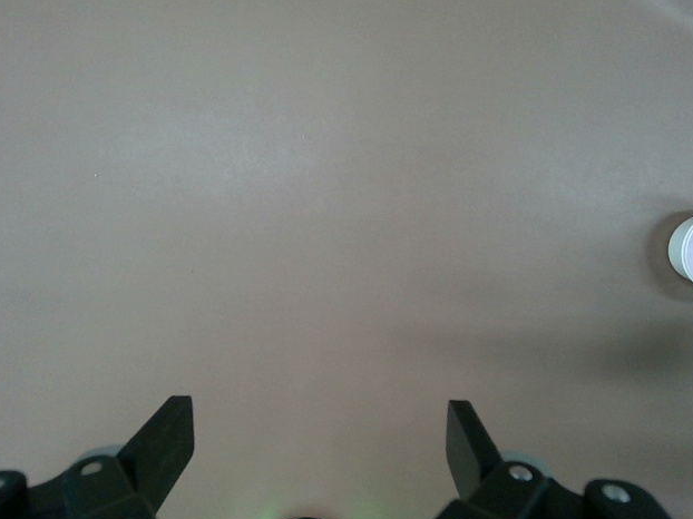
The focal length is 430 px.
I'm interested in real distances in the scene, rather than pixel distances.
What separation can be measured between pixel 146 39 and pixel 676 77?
0.782 meters

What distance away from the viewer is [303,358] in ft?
2.236

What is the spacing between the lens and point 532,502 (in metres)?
0.094

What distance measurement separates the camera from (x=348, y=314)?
67.3 centimetres

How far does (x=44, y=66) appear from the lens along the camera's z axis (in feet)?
2.125

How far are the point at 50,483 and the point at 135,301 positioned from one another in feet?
2.060

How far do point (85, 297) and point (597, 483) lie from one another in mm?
751

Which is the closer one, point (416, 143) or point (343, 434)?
point (416, 143)

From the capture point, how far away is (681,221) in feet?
2.117

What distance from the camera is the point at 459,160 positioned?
25.41 inches

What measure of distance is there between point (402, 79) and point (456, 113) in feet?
0.306

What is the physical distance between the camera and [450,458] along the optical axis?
15.1 cm

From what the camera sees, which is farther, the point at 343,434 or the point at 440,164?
the point at 343,434

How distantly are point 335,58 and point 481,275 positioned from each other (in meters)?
0.392

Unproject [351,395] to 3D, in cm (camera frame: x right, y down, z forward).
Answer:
(0.8, 21.7, 68.5)

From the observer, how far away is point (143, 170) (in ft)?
2.164

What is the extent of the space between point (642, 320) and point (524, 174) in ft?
0.964

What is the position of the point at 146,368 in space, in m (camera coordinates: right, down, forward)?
(-0.321, 0.175, 0.690)

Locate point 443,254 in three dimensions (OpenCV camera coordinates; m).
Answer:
(0.149, -0.008, 0.660)

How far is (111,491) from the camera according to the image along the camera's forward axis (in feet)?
0.315
